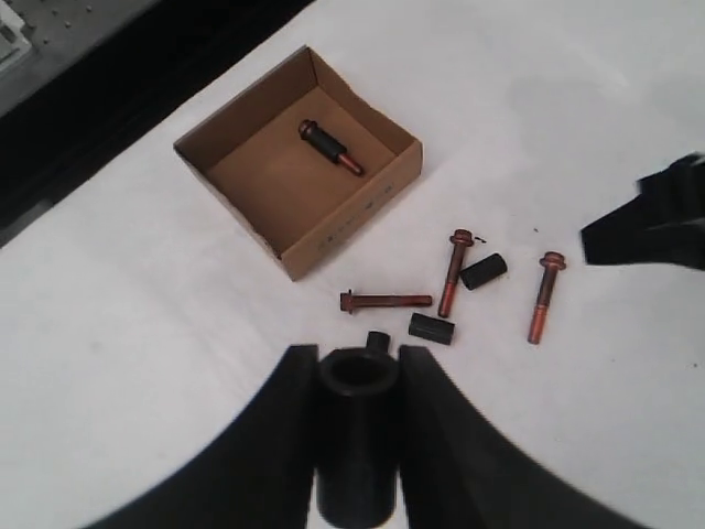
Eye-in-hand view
Query: Check whether the sleeve at column 356, row 463 lies at a greater depth than the spot at column 26, row 179.
Result: nope
